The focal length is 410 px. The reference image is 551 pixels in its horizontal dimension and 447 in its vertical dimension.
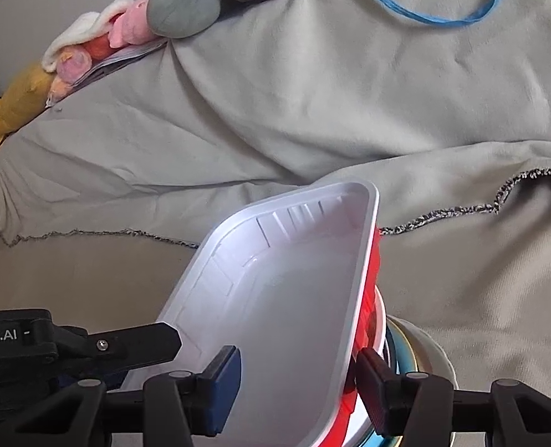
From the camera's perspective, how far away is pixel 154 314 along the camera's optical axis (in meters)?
0.502

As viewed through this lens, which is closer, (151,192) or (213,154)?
(213,154)

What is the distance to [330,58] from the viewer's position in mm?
496

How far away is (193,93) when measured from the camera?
63.6cm

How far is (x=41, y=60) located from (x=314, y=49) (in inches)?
27.47

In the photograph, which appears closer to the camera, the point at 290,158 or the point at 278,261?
the point at 278,261

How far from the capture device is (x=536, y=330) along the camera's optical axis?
0.872ft

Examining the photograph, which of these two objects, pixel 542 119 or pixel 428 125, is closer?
pixel 542 119

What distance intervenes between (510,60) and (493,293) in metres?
0.271

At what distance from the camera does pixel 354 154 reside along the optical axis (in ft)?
1.766

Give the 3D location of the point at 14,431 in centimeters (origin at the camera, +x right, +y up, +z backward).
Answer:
(-5.2, -3.9, -6.2)

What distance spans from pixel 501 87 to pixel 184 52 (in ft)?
1.483

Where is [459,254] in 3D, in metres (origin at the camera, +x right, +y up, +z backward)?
(0.176, -0.027, -0.367)

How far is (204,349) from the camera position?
0.196 metres

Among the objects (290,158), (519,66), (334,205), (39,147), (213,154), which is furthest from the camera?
(39,147)

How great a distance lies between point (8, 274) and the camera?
89.4 centimetres

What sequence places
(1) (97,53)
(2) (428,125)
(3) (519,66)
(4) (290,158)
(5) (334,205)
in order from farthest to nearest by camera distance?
1. (1) (97,53)
2. (4) (290,158)
3. (2) (428,125)
4. (3) (519,66)
5. (5) (334,205)

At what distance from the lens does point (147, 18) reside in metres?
0.542

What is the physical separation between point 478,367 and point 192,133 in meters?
0.580

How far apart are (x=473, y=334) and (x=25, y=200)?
1258 mm

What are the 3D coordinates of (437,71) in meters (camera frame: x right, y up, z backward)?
(0.188, 0.185, -0.441)

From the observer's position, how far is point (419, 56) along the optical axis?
0.442m

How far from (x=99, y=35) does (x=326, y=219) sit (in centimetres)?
77.6
